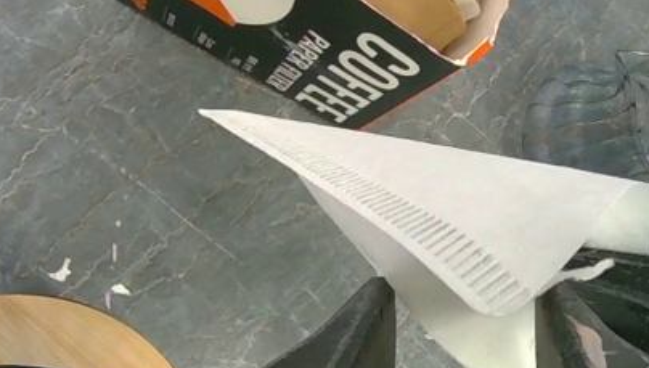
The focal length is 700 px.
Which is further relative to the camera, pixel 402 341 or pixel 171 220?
pixel 402 341

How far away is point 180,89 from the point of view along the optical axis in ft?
1.185

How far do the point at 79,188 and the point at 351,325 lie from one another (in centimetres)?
25.6

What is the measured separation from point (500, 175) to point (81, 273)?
244mm

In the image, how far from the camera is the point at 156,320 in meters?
0.345

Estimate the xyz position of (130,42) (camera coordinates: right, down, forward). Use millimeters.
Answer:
(-88, -67, 357)

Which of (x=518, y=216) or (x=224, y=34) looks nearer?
(x=518, y=216)

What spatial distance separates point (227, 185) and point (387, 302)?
241mm

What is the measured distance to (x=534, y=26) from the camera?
428 millimetres

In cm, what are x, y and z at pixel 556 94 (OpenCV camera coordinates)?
(13.6, -5.3, 39.3)

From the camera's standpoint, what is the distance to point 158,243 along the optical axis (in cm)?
34.9

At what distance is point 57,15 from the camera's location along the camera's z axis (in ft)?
1.148

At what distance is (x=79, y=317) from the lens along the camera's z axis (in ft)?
0.808

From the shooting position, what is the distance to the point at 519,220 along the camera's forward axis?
14.3cm

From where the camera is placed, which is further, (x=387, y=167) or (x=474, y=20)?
(x=474, y=20)

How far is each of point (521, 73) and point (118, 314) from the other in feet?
0.861

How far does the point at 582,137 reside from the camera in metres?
0.367

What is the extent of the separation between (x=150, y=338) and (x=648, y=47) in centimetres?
36.6

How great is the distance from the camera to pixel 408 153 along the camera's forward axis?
154 mm

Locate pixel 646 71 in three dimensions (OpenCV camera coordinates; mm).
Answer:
(170, -61, 345)

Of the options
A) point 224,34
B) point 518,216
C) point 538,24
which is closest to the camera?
point 518,216

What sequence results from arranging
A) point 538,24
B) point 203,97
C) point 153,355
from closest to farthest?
point 153,355 → point 203,97 → point 538,24

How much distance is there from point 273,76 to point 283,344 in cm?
13.3
